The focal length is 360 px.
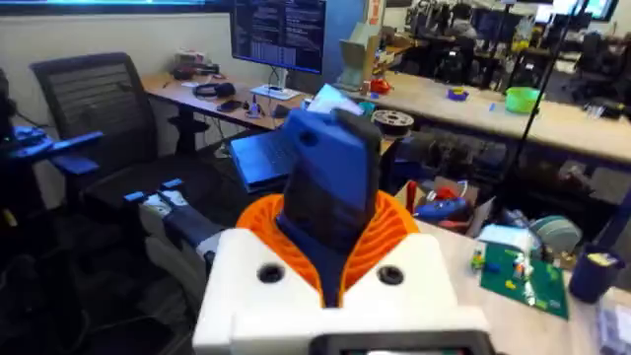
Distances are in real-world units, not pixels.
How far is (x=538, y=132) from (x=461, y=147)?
86.4 centimetres

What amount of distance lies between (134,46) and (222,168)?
3.247 ft

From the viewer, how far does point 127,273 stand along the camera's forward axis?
177.6cm

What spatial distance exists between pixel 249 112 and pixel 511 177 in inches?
58.99

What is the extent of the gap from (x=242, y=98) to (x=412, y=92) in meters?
1.115

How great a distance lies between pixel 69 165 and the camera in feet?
4.391

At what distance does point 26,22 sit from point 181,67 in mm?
744

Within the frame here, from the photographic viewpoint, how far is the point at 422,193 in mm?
1162

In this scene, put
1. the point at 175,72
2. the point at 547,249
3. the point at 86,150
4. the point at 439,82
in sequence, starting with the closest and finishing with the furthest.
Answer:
the point at 547,249 < the point at 86,150 < the point at 175,72 < the point at 439,82

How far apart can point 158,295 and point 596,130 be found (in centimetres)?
244.0

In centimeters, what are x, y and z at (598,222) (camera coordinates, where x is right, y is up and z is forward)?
(140.1, -26.7, 181.6)

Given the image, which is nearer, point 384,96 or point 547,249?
point 547,249

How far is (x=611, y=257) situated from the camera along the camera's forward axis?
681 millimetres

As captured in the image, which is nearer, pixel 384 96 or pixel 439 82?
pixel 384 96

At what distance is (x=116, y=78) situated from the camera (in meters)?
1.722

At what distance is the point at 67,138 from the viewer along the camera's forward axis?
155.8cm

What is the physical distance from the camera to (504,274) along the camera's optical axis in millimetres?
753

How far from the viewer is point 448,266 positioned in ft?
2.500

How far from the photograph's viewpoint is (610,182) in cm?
302.2

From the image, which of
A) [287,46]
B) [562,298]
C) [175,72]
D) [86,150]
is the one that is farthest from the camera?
[175,72]

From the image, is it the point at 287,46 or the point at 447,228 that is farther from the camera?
the point at 287,46

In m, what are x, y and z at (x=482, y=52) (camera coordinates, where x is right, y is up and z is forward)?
(1.945, 1.408, 4.349)

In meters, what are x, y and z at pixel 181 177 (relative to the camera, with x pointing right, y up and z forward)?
(-0.681, -0.042, 1.768)
